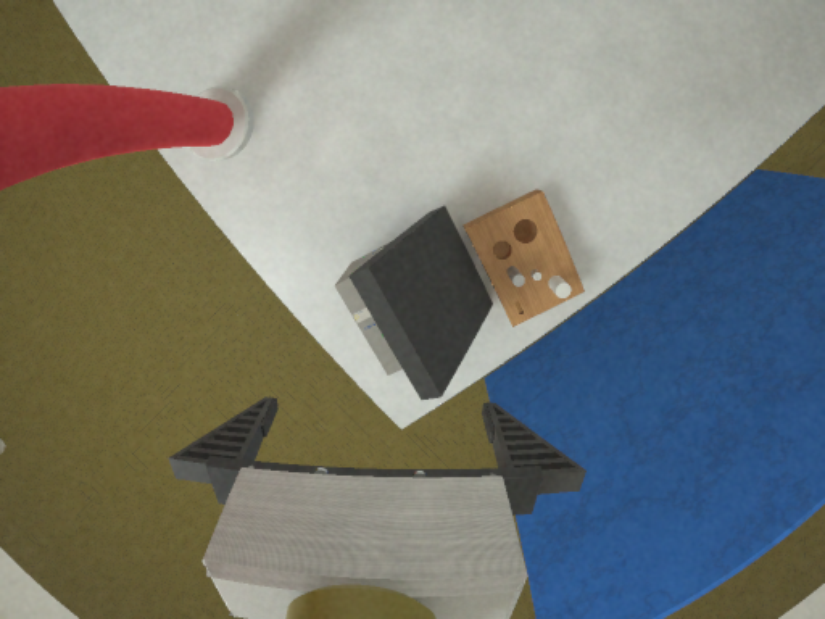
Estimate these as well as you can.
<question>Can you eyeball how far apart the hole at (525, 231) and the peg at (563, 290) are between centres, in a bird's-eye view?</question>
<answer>70 mm</answer>
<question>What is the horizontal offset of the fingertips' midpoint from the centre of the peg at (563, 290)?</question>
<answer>170 mm</answer>
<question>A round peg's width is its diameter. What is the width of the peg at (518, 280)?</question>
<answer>13 mm</answer>
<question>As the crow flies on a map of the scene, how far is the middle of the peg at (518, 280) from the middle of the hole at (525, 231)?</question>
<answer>47 mm</answer>
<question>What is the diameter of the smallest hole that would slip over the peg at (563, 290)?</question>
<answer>18 mm</answer>
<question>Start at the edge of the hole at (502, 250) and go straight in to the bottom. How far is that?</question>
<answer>13 mm</answer>
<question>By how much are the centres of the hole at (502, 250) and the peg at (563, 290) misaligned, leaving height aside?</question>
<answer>74 mm</answer>
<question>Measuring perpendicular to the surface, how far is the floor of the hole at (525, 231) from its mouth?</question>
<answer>24 mm</answer>
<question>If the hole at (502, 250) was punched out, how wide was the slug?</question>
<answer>21 mm</answer>
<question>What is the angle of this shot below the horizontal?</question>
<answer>70°</answer>
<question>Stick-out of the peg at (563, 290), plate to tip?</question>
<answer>30 mm</answer>
